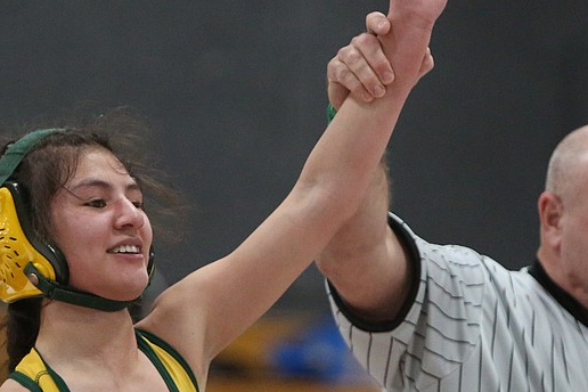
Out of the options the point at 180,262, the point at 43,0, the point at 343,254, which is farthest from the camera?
the point at 43,0

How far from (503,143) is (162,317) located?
54.1 ft

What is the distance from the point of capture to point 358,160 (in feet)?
18.0

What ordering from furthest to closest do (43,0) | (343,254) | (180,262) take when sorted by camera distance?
1. (43,0)
2. (180,262)
3. (343,254)

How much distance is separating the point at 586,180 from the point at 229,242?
48.3ft

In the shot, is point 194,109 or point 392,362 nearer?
point 392,362

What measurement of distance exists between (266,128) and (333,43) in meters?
0.71

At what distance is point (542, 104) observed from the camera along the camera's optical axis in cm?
2187

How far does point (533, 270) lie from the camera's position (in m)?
6.65

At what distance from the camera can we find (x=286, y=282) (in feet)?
18.0

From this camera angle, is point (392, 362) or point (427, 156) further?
point (427, 156)

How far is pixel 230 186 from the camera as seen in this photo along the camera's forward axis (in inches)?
840

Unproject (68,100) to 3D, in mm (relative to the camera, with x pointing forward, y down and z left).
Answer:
(20506, -593, 1404)

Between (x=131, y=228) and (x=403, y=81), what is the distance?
854 millimetres

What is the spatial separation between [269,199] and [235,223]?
0.92ft

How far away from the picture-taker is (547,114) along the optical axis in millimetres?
21885

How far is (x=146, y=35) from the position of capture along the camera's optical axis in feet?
69.0

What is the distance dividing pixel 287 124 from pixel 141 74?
107cm

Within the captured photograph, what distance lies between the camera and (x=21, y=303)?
201 inches

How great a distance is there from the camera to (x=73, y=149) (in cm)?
503

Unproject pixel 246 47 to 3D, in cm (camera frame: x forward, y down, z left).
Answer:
(2137, -97, 31)

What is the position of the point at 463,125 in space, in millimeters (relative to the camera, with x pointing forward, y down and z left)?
(21528, -459, -1110)

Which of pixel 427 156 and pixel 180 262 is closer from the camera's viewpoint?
pixel 180 262
